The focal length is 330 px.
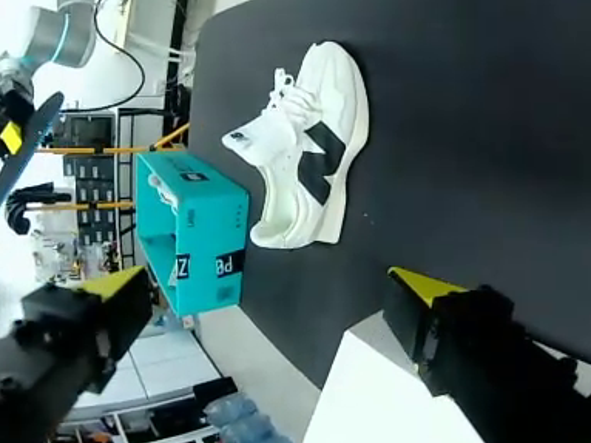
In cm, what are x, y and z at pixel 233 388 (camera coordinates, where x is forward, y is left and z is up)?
(280.2, 53.8, -163.1)

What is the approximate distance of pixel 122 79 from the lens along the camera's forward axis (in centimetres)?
268.7

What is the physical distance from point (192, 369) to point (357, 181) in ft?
10.411

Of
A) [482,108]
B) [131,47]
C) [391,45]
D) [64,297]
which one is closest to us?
[64,297]

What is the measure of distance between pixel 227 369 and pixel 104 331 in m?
3.196

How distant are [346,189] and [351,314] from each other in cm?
19.0

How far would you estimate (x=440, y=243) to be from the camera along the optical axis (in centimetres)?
35.2

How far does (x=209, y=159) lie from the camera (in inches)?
31.83

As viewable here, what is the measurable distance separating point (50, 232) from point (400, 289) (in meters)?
3.823

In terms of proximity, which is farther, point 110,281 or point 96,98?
point 96,98

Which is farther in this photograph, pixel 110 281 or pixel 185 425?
pixel 185 425

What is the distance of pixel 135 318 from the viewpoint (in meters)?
0.092

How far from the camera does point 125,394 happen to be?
244.1 cm

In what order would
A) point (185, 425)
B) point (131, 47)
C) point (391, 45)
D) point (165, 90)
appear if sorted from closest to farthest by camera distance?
point (391, 45) → point (185, 425) → point (131, 47) → point (165, 90)

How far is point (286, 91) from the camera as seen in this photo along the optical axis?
0.389 metres

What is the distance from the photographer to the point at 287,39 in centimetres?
50.1

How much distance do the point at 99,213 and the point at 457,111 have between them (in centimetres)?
306.8

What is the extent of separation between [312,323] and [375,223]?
0.772 ft

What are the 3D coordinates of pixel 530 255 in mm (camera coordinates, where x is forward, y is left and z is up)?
(267, -238, -47)

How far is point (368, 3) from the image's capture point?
14.19 inches

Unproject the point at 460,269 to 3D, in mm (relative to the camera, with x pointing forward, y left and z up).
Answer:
(335, -187, -61)

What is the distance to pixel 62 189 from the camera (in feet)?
7.723

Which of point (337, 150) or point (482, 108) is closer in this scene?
point (482, 108)
